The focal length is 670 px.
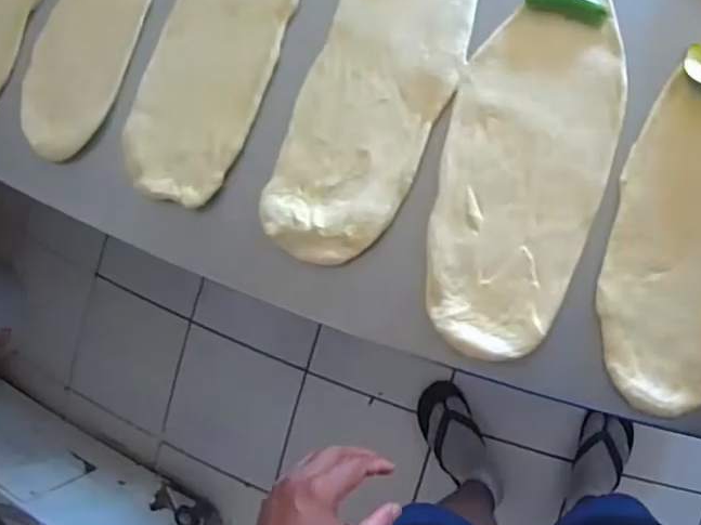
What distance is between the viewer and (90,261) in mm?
1721

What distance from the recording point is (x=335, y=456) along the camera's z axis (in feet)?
1.65

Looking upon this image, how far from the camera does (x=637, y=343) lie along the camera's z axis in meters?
0.48

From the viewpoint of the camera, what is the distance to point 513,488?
4.294 ft

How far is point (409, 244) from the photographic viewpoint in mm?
537

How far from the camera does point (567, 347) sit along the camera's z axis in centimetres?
50.1

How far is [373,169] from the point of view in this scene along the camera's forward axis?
0.55 m

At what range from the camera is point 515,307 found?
20.00 inches

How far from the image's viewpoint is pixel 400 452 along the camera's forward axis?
4.634 ft
